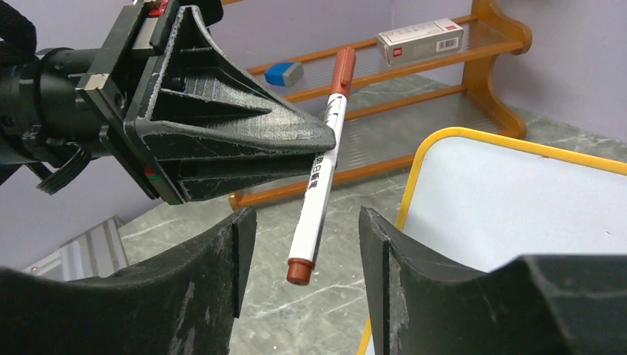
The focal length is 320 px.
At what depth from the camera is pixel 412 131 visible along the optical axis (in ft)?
1.991

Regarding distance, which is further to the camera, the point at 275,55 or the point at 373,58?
the point at 275,55

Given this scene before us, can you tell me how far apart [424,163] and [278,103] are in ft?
0.357

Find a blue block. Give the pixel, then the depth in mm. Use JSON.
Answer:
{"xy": [283, 72], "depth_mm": 486}

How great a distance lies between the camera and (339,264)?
0.431 meters

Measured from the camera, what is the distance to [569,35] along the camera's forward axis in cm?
48.9

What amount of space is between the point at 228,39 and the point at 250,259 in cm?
50.4

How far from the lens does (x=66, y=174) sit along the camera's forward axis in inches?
6.27

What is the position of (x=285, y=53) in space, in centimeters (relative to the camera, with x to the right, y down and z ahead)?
(-6.6, -24.0, 62.9)

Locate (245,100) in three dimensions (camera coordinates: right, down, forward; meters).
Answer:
(-0.036, -0.037, 0.158)

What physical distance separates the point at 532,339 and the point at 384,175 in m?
0.509

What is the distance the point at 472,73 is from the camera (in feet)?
1.976

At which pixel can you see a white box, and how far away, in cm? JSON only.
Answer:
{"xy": [419, 41], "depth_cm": 46.1}

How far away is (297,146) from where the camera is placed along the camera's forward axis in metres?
0.145

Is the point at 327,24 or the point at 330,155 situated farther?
the point at 327,24

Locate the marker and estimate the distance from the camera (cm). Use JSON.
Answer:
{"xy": [319, 186], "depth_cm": 14.0}

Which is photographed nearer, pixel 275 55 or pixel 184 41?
pixel 184 41

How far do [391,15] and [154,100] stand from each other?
74.4cm

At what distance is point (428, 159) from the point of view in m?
0.213

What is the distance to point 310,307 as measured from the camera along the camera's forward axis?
39.4cm
